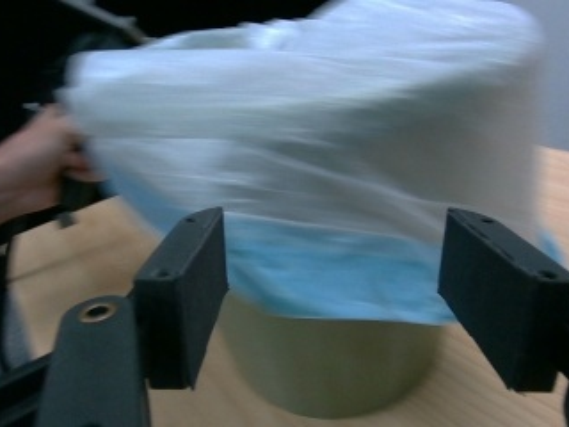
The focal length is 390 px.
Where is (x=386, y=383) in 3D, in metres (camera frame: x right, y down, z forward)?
(0.059, 0.099, 0.222)

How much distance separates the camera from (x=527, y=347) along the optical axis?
6.7 cm

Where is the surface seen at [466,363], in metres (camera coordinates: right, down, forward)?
(0.120, 0.099, 0.248)

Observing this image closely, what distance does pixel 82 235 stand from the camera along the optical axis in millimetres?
478

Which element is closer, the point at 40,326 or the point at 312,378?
the point at 312,378

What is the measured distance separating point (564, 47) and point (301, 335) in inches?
70.33

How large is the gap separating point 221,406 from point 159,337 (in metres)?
0.20

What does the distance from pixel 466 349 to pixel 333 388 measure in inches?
4.15

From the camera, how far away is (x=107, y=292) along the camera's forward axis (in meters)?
0.37

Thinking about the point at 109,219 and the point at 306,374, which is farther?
the point at 109,219

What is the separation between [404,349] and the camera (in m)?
0.21

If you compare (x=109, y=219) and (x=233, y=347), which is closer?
(x=233, y=347)

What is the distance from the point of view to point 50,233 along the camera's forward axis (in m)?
0.50

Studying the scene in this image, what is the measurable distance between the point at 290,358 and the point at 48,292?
0.975ft

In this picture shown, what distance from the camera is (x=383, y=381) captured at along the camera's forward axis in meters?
0.22

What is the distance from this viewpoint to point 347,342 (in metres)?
0.20

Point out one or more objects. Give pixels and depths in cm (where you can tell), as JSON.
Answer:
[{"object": "translucent pale-blue plastic bag", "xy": [306, 152]}, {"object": "round greenish bin", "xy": [333, 365], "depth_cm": 20.6}]

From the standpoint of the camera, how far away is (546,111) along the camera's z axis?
1.57m
